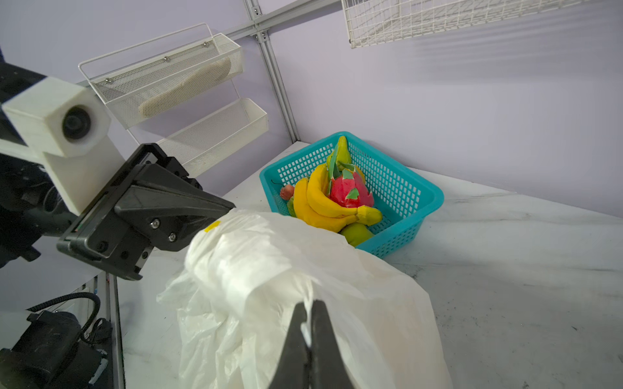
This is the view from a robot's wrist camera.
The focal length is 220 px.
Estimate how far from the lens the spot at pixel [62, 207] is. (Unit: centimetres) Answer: Its depth is about 18.6 centimetres.
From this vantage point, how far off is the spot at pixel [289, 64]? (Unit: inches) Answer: About 28.6 inches from the camera.
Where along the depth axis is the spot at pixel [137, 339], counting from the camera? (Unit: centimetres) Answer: Around 43.0 centimetres.
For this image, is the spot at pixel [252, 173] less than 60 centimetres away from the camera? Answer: nope
